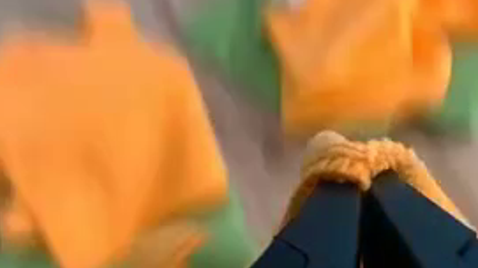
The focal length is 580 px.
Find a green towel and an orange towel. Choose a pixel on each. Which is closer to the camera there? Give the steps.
Green towel: at (223, 30), depth ≈ 51.0 cm
Orange towel: at (90, 124), depth ≈ 39.2 cm
Compare the depths: 39.2 < 51.0
Closer: orange towel
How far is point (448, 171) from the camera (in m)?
0.452
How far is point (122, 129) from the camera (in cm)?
39.7
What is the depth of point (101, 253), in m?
0.380
